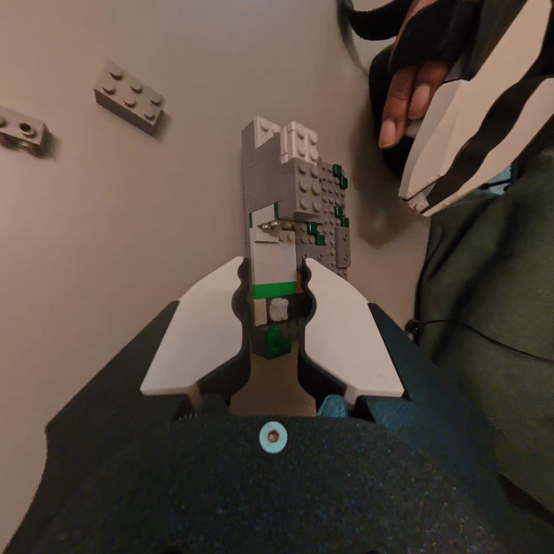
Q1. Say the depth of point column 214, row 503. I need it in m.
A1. Roughly 0.040 m

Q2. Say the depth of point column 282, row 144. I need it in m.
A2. Roughly 0.109 m

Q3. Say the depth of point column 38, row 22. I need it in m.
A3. Roughly 0.096 m

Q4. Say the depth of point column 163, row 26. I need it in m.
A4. Roughly 0.121 m

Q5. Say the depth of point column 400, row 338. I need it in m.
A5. Roughly 0.078 m

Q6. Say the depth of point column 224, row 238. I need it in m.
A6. Roughly 0.141 m

